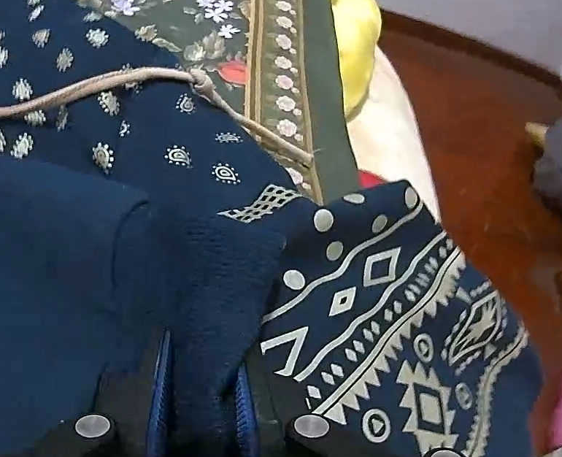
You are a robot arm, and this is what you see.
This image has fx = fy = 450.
Along the camera's viewing axis, the point at (416, 47) is 1.544 m out.
The distance of the point at (228, 417) from the point at (441, 262) is about 0.126 m.
The Euclidean distance from the point at (200, 171) to the point at (535, 439) measures 1.017 m.
In this photo, of the point at (535, 439) and the point at (228, 417), the more distant one is the point at (535, 439).
